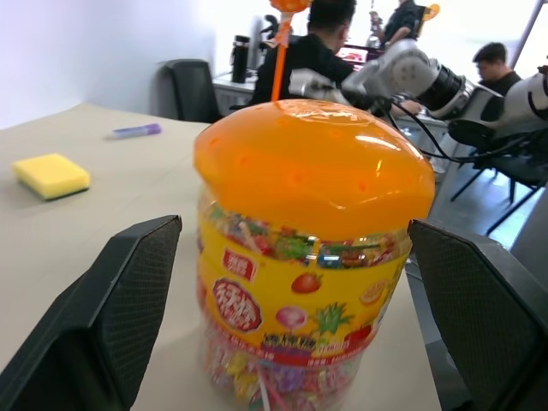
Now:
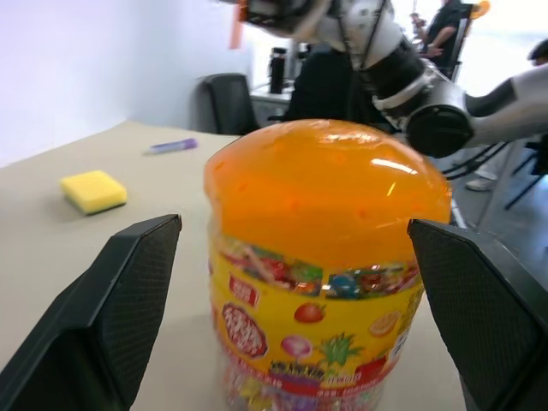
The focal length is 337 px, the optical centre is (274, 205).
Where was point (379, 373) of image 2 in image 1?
[364, 341]
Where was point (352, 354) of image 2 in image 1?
[343, 322]
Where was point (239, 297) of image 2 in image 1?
[234, 271]
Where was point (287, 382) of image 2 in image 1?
[279, 354]
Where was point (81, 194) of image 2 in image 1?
[39, 179]
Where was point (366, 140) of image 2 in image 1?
[357, 118]
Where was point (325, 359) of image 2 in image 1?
[318, 328]
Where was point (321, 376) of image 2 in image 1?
[313, 345]
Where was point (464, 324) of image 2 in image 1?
on the gripper
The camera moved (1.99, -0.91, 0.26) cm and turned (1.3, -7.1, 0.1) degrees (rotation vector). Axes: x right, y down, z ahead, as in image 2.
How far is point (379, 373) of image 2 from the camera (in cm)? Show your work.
Match in image 1: (364, 341)
Lens distortion: small
Corrected for the turn = (364, 341) rotated by (-1.3, 7.1, -0.1) degrees = (412, 356)
Shift in x = 412 - 379 = 33 px
Pixels from centre = 412 - 274 = 138 px
Depth = (focal length * move right - pixels from centre * move ahead) / shift = (337 * 1.99 - 138 * 0.26) / 33 = (670.63 - 35.88) / 33 = 634.75 / 33 = 19.2 cm
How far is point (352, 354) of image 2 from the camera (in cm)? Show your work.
Match in image 1: (343, 322)
Lens distortion: small
Corrected for the turn = (343, 322) rotated by (-1.3, 7.1, -0.1) degrees = (389, 335)
Shift in x = 389 - 352 = 37 px
Pixels from centre = 389 - 274 = 115 px
Depth = (focal length * move right - pixels from centre * move ahead) / shift = (337 * 1.99 - 115 * 0.26) / 37 = (670.63 - 29.9) / 37 = 640.73 / 37 = 17.3 cm
